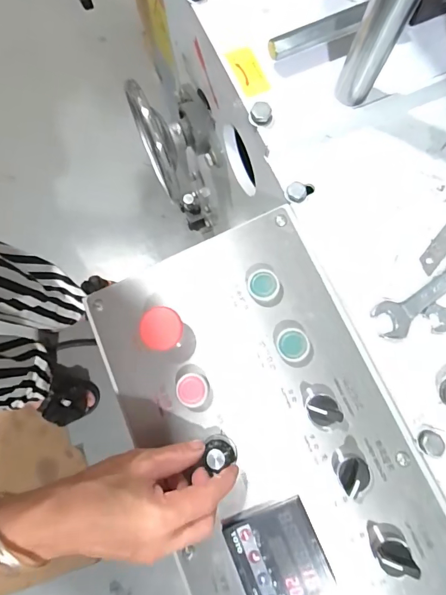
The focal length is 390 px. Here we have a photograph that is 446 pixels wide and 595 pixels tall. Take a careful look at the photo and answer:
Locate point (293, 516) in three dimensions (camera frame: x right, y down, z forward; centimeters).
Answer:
(5.9, 18.1, 34.1)

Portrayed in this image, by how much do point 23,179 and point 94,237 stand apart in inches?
12.11

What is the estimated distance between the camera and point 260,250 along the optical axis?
37.9cm

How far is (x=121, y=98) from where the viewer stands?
1.237 m

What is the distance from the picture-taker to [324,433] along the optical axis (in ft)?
1.159

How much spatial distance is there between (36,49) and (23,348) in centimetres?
105.8

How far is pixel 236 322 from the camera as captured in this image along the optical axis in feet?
1.234

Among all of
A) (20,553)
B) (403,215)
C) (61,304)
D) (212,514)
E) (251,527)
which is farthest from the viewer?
(61,304)

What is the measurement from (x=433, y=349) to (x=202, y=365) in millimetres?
208

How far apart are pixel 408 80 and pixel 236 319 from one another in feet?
0.982

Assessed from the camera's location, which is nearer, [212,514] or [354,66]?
[212,514]

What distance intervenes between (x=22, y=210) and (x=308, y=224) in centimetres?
106.1

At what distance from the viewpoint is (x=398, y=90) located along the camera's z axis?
388 mm

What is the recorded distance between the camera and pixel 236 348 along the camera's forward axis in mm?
373

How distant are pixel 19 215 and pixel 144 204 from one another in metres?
0.386

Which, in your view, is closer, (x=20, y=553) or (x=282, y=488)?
(x=20, y=553)

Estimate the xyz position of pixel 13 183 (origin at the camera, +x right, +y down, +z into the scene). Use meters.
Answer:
(-0.654, -0.356, 1.172)

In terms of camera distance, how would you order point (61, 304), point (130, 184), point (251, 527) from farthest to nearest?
1. point (130, 184)
2. point (61, 304)
3. point (251, 527)

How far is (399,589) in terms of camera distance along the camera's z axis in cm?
33.1

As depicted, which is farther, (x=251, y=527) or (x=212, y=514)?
(x=251, y=527)

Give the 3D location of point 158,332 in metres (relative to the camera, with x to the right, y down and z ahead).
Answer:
(-0.059, 0.031, 0.353)

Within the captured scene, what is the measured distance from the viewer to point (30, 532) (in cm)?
26.7

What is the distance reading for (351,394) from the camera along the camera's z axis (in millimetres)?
355
